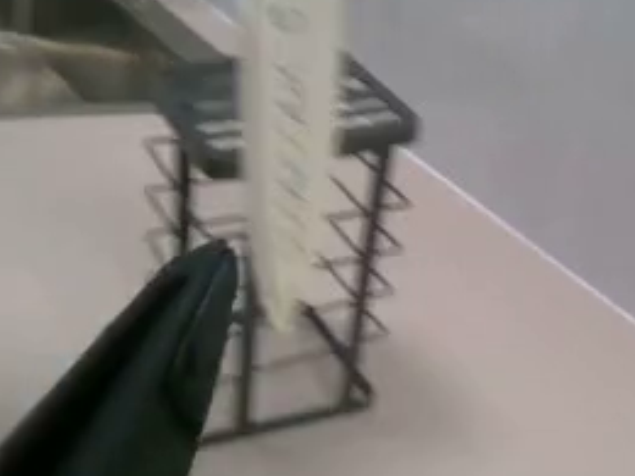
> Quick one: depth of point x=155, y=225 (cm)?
Depth: 68.2 cm.
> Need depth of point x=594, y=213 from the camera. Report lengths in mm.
Looks like 799 mm.
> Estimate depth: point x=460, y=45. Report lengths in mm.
The camera is 920 mm from point x=460, y=45.
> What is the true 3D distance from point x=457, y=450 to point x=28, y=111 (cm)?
My estimate is 51.3 cm.
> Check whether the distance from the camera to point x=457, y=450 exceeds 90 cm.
no
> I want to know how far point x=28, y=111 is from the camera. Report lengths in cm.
Point x=28, y=111 sits about 79.9 cm away.
